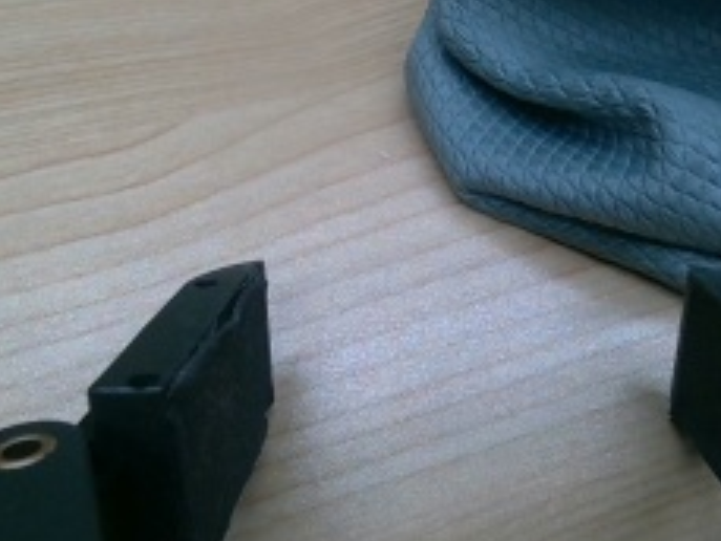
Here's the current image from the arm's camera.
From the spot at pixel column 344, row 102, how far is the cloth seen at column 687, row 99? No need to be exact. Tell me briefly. Around 6 centimetres, point to point.
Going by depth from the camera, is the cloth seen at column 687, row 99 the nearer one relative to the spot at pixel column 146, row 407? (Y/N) N
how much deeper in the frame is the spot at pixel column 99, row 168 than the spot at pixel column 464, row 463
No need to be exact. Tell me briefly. Close to 3 centimetres.
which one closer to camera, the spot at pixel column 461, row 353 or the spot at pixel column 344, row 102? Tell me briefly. It's the spot at pixel column 461, row 353.
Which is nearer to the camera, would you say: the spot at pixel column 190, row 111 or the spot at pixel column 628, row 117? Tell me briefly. That's the spot at pixel column 628, row 117.
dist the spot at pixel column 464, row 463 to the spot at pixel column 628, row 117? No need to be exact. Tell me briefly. Close to 6 centimetres.
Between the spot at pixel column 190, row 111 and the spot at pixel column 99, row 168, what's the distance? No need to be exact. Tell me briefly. approx 2 centimetres
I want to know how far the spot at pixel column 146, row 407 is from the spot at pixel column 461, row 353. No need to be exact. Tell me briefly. They're about 6 centimetres apart.
